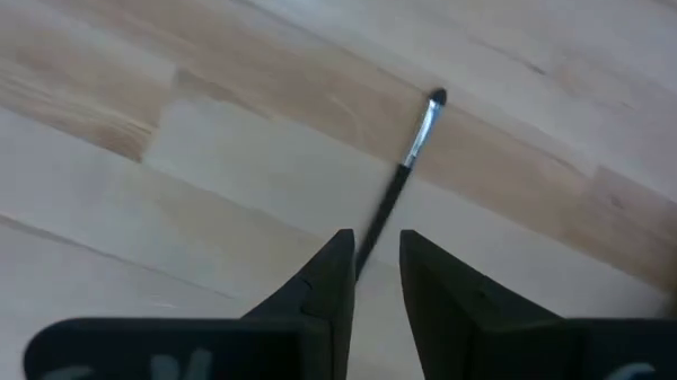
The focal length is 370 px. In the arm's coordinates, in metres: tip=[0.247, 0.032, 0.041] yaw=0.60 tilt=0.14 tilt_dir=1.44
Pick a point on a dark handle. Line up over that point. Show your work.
Dark handle: at (402, 173)
Spot straight below the gripper: (353, 188)
Offset right in the image ≈ 0.021 m
Offset up in the image ≈ 0.006 m
Image right, in the arm's axes = (cos(yaw), sin(yaw)) = (cos(0.60), sin(0.60)) = (0.825, 0.565)
Image up, in the arm's axes = (-sin(yaw), cos(yaw)) = (-0.565, 0.825)
Move = offset right * image right + offset up * image up = 0.021 * (0.825, 0.565) + 0.006 * (-0.565, 0.825) = (0.014, 0.017) m
Target = tip + move = (0.247, 0.032) + (0.014, 0.017) = (0.261, 0.049) m
Distance to move = sqrt(0.014^2 + 0.017^2) = 0.022 m
Already lined up (within 0.02 m)? 0.022 >= 0.02, so no
